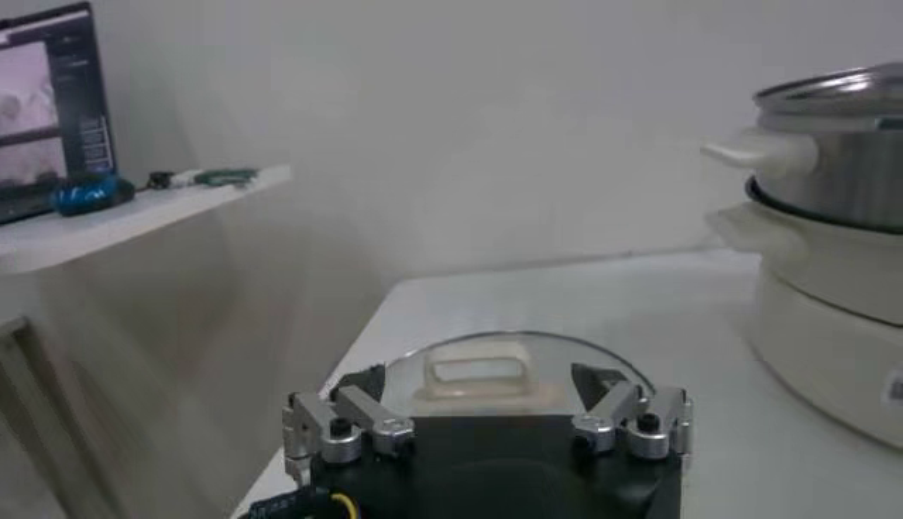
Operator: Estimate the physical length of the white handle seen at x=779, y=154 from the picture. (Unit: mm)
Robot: ~72 millimeters.
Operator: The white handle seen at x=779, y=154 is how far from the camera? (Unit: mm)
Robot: ~290 millimeters.
